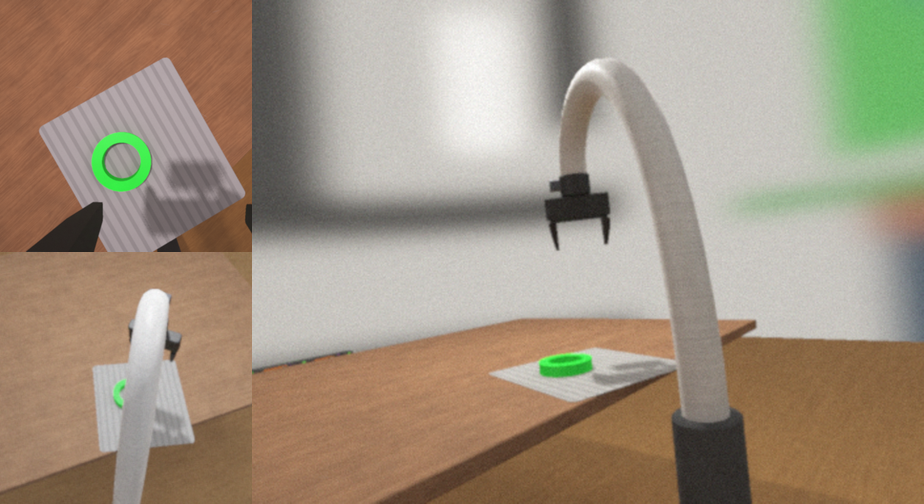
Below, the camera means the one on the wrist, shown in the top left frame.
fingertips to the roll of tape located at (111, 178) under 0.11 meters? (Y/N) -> N
